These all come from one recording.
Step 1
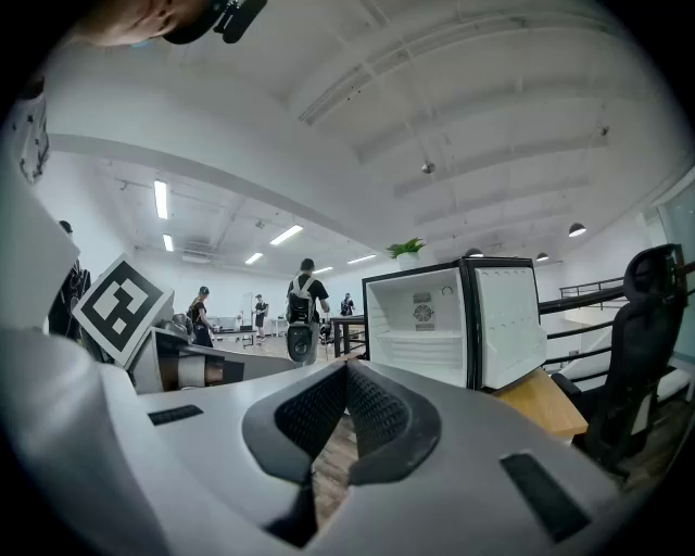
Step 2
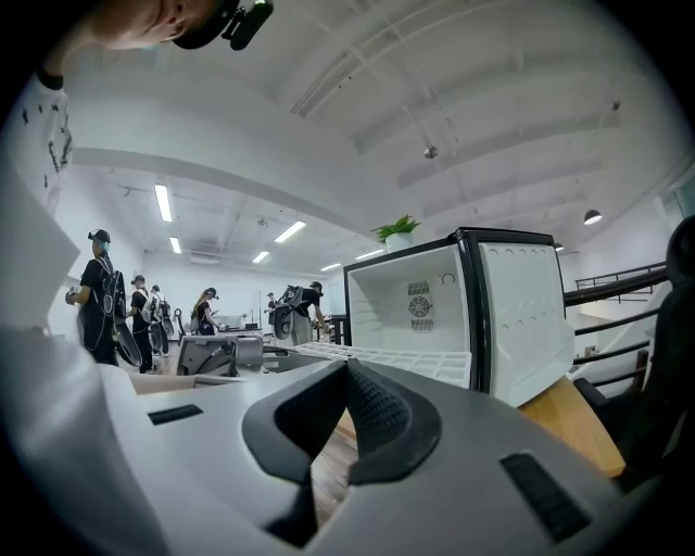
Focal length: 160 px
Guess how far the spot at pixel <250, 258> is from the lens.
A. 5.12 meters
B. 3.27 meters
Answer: A. 5.12 meters
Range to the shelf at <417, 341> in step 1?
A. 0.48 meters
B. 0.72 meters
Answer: B. 0.72 meters
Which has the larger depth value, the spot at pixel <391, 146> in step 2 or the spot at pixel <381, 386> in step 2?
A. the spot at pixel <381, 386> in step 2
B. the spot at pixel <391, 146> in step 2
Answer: B. the spot at pixel <391, 146> in step 2
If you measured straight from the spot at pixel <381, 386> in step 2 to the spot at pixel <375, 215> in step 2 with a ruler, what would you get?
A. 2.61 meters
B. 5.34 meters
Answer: A. 2.61 meters
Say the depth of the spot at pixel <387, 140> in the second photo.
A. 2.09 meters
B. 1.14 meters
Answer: A. 2.09 meters
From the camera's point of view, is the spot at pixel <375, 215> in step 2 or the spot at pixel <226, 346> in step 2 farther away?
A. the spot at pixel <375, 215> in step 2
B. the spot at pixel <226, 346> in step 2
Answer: A. the spot at pixel <375, 215> in step 2
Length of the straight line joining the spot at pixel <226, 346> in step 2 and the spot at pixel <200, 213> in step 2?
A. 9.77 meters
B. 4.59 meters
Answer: B. 4.59 meters
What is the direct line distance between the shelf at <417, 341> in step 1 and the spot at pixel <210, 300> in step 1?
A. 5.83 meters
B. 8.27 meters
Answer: A. 5.83 meters
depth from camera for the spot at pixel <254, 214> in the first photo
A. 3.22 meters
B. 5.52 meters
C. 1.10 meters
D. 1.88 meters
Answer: A. 3.22 meters
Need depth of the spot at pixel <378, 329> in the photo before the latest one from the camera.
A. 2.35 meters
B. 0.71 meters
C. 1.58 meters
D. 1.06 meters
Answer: B. 0.71 meters
